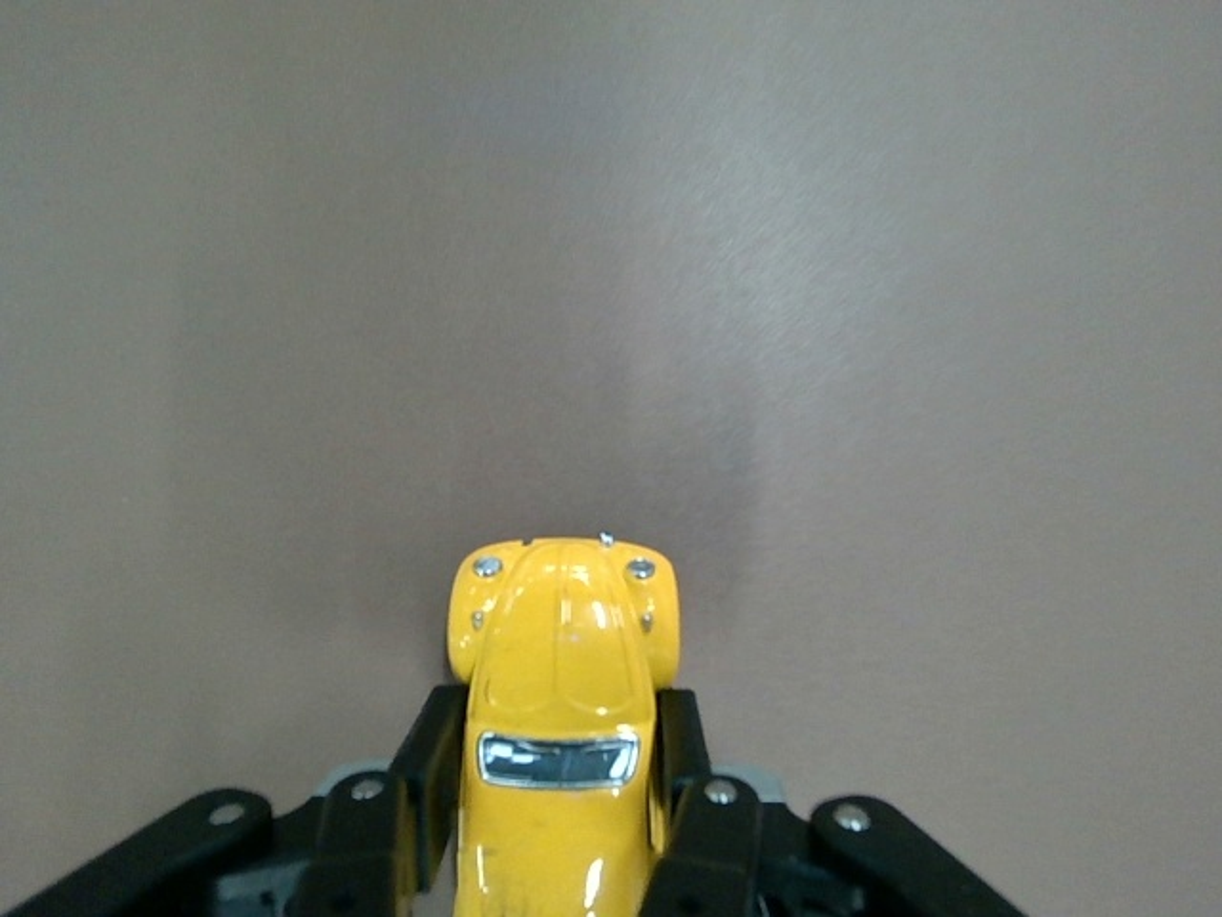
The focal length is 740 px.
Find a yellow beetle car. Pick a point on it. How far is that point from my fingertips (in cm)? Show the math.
Where the fingertips would meet: at (567, 730), depth ≈ 16.4 cm
Yellow beetle car: at (562, 644), depth ≈ 13.9 cm
Ahead = object depth − fingertip depth = 13.9 − 16.4 = -2.5 cm
Right of the fingertips ≈ 0.1 cm
Down from the fingertips ≈ -2.5 cm
Total distance = √(ahead² + right² + down²) = √((-2.5)² + 0.1² + (-2.5)²) = 3.5 cm
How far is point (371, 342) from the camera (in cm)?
17.5
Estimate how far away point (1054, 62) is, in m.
0.182
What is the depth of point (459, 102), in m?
0.179
